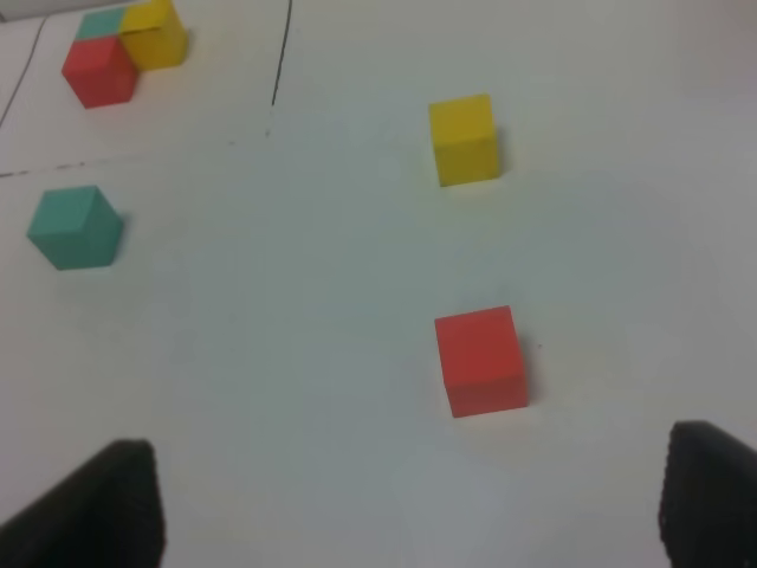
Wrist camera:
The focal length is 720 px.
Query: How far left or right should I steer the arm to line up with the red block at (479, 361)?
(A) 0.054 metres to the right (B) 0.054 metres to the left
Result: A
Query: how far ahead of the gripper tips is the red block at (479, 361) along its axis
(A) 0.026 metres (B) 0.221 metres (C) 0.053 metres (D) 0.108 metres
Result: B
